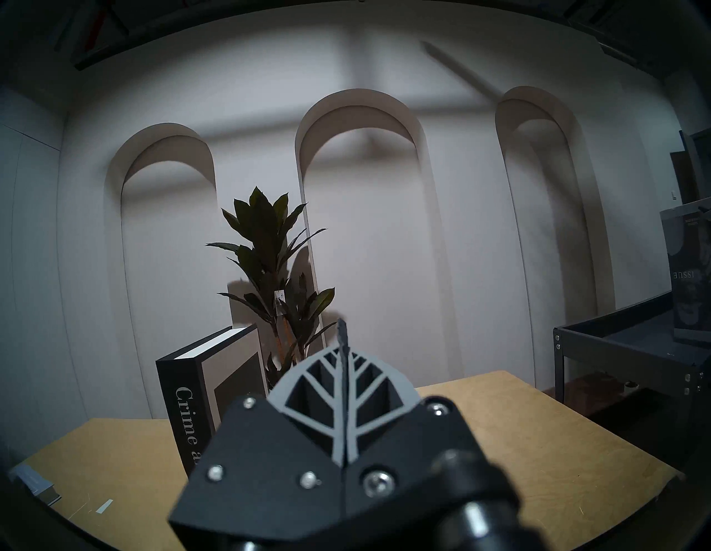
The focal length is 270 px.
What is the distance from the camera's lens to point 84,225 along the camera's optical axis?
1.460 m

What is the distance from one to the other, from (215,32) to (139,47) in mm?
643

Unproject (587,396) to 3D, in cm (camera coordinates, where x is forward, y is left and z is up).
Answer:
(156.5, -167.4, -85.7)

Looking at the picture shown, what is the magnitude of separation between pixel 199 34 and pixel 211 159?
3.102 feet

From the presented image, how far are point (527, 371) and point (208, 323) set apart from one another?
204.6 centimetres

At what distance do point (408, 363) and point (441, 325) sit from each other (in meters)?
0.329

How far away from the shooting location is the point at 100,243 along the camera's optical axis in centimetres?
146.8

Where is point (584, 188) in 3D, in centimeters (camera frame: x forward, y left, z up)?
(174.5, -177.7, 64.4)

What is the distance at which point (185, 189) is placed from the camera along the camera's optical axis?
1689 millimetres

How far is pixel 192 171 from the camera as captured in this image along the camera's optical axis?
66.68 inches

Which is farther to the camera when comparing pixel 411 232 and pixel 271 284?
pixel 411 232

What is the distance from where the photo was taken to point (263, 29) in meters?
1.548

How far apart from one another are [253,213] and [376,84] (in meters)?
1.152

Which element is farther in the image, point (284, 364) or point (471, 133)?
point (471, 133)

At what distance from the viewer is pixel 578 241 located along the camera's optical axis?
1803 mm

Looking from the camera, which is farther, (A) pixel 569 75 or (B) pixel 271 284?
(A) pixel 569 75

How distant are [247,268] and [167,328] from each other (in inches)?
34.73

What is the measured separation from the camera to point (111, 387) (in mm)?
1454

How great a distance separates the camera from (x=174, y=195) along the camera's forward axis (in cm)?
168.5

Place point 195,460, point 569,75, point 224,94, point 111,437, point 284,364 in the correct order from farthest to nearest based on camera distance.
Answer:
point 569,75, point 224,94, point 284,364, point 111,437, point 195,460

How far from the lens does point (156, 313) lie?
5.460ft

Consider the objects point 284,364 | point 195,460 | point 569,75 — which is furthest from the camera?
point 569,75

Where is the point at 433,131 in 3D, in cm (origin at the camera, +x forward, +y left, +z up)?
(158.2, -52.5, 87.1)
